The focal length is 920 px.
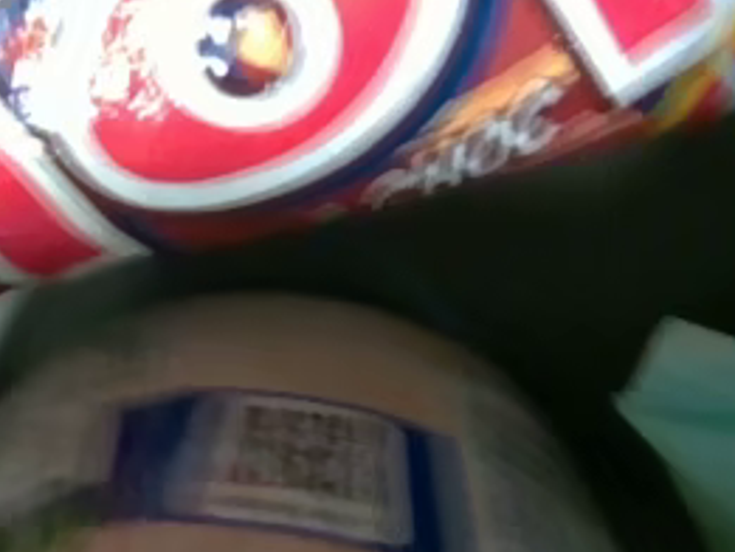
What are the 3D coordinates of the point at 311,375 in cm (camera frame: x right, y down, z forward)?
(-0.5, 0.9, 7.8)

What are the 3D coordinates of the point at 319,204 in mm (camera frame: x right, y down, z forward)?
(-4, -6, 74)

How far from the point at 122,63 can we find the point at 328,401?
3.1 cm

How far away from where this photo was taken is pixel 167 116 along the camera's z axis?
0.067 metres

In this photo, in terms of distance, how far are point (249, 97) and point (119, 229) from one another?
1.6 cm

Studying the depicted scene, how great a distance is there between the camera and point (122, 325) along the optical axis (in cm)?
9.1

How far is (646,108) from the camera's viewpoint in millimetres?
72

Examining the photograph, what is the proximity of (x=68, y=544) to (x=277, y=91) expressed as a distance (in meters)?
0.036

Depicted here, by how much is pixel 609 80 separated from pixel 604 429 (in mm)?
43

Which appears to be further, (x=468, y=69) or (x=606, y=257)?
(x=606, y=257)

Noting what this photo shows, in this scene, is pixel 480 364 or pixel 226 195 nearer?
pixel 226 195

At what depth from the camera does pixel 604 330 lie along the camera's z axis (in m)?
0.096

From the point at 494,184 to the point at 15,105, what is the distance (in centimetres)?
4.5

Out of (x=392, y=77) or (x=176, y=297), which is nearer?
(x=392, y=77)

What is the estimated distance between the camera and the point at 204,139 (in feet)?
0.225

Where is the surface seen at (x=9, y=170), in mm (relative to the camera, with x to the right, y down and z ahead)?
(-28, -8, 69)

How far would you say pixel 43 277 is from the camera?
0.250ft

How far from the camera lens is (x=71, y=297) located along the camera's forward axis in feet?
0.304

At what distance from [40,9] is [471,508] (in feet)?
0.157

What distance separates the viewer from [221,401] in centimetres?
7.3

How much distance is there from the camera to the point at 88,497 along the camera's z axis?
65 millimetres
